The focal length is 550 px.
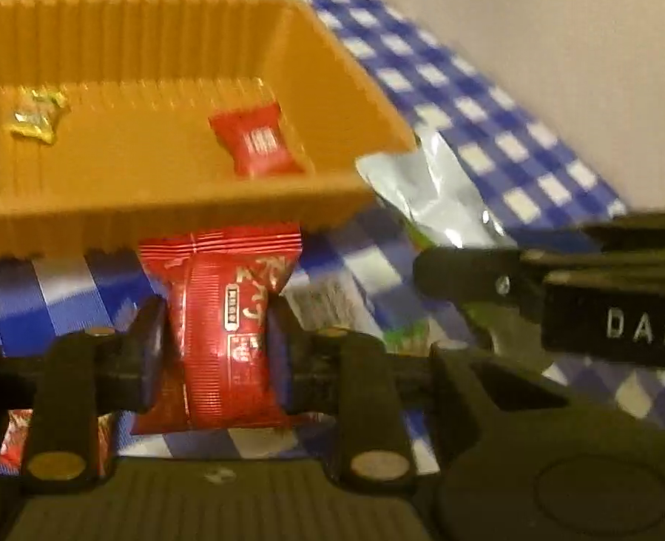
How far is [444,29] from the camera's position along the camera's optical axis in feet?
1.870

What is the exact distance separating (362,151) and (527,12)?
29.7 centimetres

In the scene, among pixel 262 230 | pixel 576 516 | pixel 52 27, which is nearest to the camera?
pixel 576 516

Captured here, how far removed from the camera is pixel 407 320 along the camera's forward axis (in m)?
0.314

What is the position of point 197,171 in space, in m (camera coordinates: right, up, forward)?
(-0.085, 0.062, 0.336)

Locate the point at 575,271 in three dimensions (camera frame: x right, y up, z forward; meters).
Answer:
(0.067, -0.003, 0.142)

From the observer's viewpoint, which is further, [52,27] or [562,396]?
[52,27]

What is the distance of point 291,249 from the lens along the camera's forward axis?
0.162 metres

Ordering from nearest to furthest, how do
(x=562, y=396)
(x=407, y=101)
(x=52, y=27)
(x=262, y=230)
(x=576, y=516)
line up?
(x=576, y=516) → (x=562, y=396) → (x=262, y=230) → (x=52, y=27) → (x=407, y=101)

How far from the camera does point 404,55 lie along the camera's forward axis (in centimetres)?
52.6

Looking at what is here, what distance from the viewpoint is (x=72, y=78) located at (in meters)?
0.347

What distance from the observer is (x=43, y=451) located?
0.062 metres

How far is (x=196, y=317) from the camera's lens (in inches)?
5.80

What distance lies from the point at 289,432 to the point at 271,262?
0.118m

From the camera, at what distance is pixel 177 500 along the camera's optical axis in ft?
0.191

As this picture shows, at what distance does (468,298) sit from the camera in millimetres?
186

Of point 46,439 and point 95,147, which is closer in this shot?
point 46,439

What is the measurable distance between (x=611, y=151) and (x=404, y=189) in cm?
37.5

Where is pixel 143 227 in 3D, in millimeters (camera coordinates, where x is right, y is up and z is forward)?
(-94, 20, 263)

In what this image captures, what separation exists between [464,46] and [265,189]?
41.2 cm

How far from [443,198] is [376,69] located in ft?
1.071

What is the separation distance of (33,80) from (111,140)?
84mm

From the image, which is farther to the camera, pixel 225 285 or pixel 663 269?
pixel 225 285
